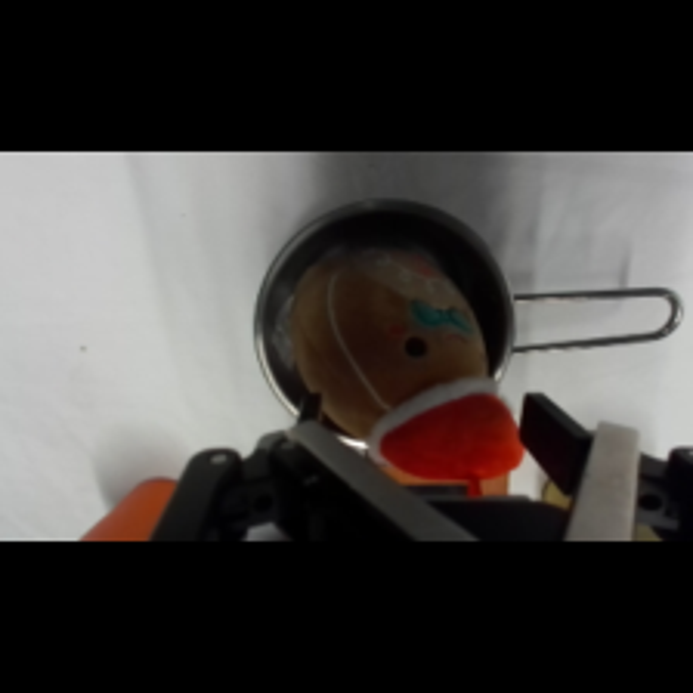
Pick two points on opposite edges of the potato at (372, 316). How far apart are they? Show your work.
Physical size ≈ 6.9 cm
Edges: (343, 258), (413, 395)
Apparent size = √((413 - 343)² + (395 - 258)²) = 154 px
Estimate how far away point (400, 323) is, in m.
0.150
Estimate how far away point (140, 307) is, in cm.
23.7
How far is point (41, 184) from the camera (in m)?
0.215
